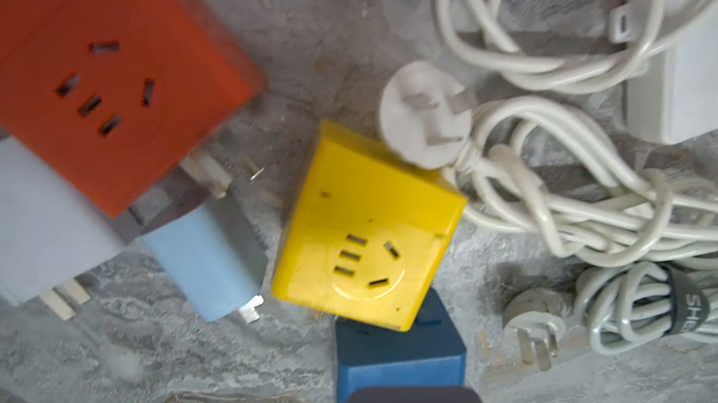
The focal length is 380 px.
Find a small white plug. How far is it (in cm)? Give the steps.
Position in the image: (424, 113)
Edge pixels: (400, 155), (450, 75)
Span in the image = √((450 − 400)² + (155 − 75)²) = 94 px
Actual span ≈ 3.3 cm
Distance from the camera = focal length × actual span / span in the image = 380 × 3.3 / 94 = 13.3 cm
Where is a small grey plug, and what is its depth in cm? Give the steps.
Position in the image: (535, 312)
Edge pixels: (521, 356), (547, 289)
Span in the image = √((547 − 521)² + (356 − 289)²) = 72 px
Actual span ≈ 4.0 cm
Distance from the camera = focal length × actual span / span in the image = 380 × 4.0 / 72 = 21.1 cm
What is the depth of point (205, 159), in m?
0.150
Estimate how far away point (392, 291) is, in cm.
15.2
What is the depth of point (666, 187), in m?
0.194
